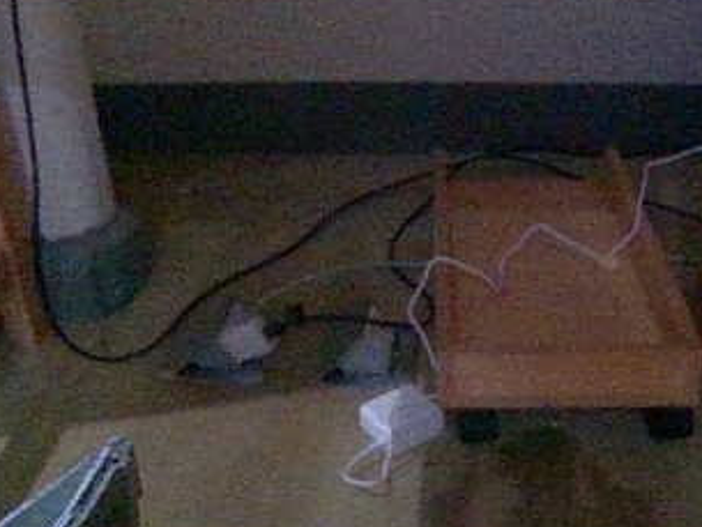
(1) With point (42,413) as zero, what's the depth of point (385,288) in m? Number only.
Solution: 0.194
(2) With point (95,461) as zero, what's the depth of point (58,162) in m? Number only.
Solution: 0.985
(3) With point (70,394) as zero, what's the depth of point (261,258) in m? Number only.
Solution: 0.246
(4) How far off is point (8,215) from whoever took this picture in m? Number only.
Solution: 1.034
(5) Estimate the true distance between point (385,288) and point (261,258). Measure in m. Number only.
Solution: 0.183
(6) How far is it from point (58,162) over to point (95,461) in m? Number only.
Solution: 1.041
(7) distance from point (8,215) to point (70,394) in m? Number only.
Solution: 0.210
